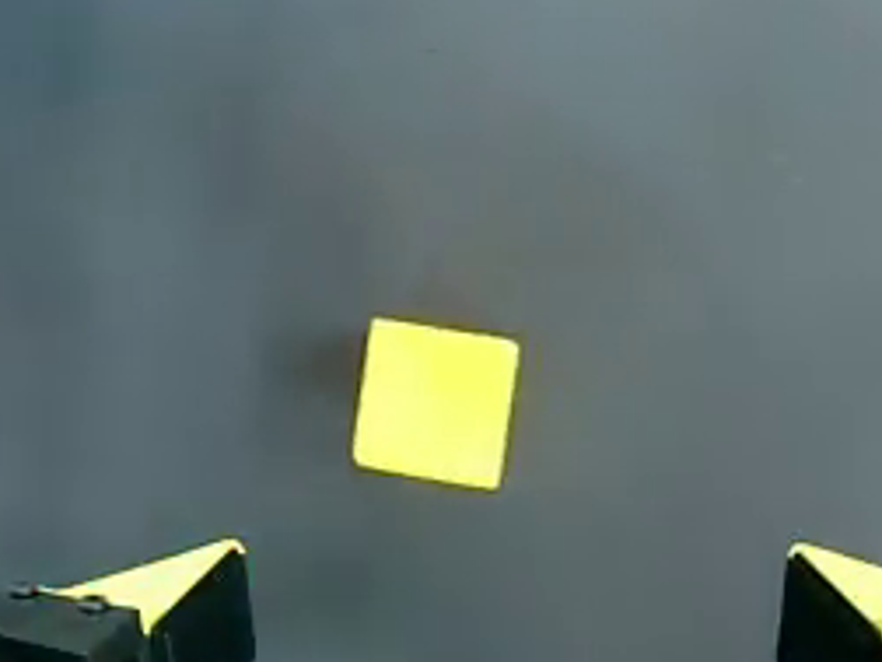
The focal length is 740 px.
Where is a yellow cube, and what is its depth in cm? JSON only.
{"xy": [435, 387], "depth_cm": 14.7}
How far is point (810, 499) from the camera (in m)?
0.176
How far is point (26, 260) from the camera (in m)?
0.180
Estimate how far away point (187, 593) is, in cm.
8.6
